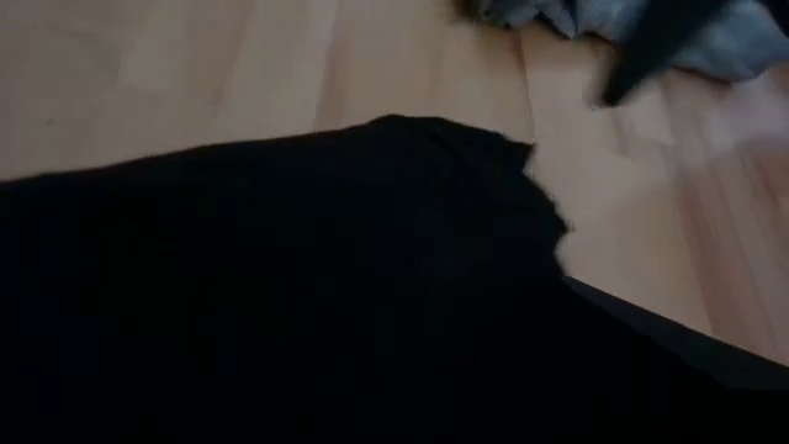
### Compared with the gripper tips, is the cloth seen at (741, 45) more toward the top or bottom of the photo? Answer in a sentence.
The cloth seen at (741, 45) is closer to the top edge than the gripper tips.

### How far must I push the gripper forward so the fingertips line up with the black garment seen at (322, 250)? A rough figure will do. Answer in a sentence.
The approach depth from the fingertips to the black garment is about 6 cm.

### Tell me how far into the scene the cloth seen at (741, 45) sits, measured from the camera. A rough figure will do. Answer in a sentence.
Seen from the camera, the cloth seen at (741, 45) lies at a depth of 34 cm.

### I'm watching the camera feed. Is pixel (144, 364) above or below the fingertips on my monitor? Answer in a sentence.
Pixel (144, 364) appears below the fingertips in the camera image.

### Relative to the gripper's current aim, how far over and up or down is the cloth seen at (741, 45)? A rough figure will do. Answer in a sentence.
Before approaching the cloth seen at (741, 45), the arm must first move 29 cm to the right and 8 cm up.

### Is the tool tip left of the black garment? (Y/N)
N.

